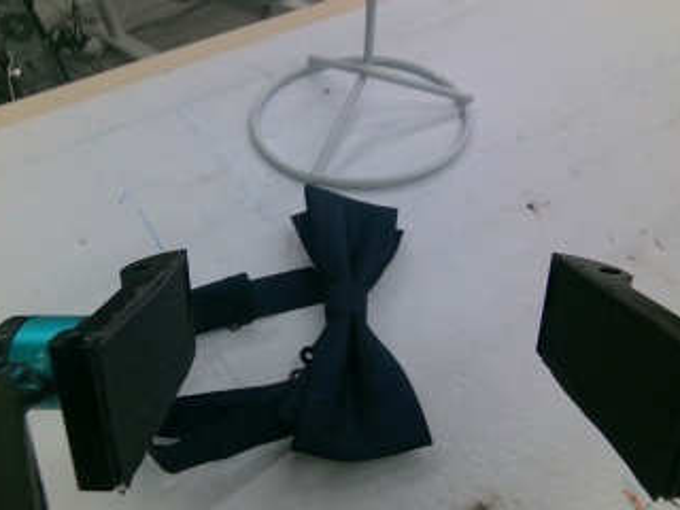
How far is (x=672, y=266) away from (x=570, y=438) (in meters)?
0.104

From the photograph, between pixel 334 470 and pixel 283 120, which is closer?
pixel 334 470

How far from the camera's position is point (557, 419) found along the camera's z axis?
0.565 ft

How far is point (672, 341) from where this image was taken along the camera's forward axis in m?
0.069

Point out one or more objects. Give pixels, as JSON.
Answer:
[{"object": "bow tie", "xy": [349, 341]}]

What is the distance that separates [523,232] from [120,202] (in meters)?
0.212

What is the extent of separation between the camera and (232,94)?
312mm

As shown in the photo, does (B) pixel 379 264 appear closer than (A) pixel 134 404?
No

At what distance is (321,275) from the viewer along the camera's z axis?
197 mm

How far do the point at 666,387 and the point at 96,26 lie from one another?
83.31 inches

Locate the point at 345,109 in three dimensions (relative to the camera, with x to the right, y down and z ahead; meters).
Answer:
(0.003, -0.091, 0.290)

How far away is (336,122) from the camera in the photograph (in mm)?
287

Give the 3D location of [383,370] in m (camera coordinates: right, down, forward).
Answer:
(0.015, 0.042, 0.167)

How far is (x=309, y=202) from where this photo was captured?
8.29 inches

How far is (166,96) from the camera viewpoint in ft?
1.025

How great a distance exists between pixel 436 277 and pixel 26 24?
5.133 feet

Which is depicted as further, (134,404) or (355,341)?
(355,341)

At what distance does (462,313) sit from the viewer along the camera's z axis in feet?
0.660
